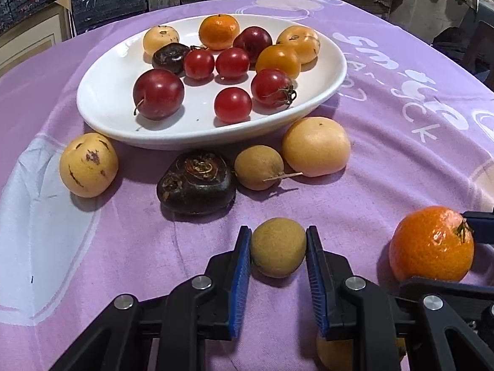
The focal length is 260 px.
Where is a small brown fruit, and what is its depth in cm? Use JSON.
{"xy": [278, 247], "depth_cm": 10.8}
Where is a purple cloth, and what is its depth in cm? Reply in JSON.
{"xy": [382, 168], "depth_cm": 18.0}
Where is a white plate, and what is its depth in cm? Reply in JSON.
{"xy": [109, 109], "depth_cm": 18.9}
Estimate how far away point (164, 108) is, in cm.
17.5
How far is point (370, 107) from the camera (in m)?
0.232
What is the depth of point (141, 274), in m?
0.118
